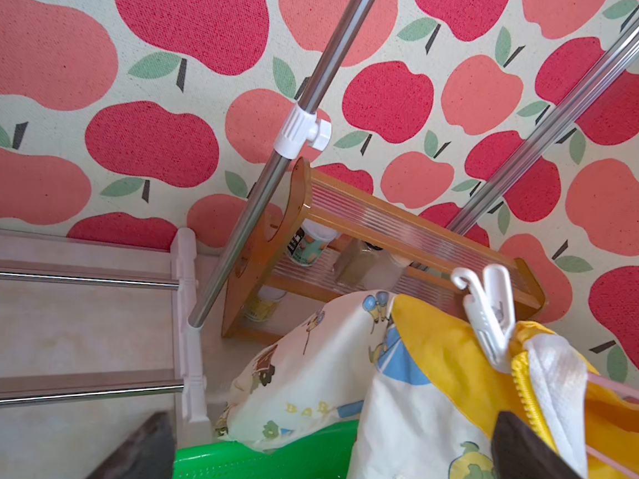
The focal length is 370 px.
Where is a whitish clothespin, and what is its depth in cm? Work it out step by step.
Pixel: (487, 304)
Edge pixels: (471, 325), (514, 307)
Size in pixels = √((514 − 471)² + (325 − 307)²) = 47 px
Actual size ≈ 2.6 cm
Depth = focal length × actual size ÷ size in pixels = 370 × 2.6 ÷ 47 = 20.5 cm
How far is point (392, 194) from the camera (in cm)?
81.7
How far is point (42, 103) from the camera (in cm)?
47.2
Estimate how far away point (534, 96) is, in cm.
75.0
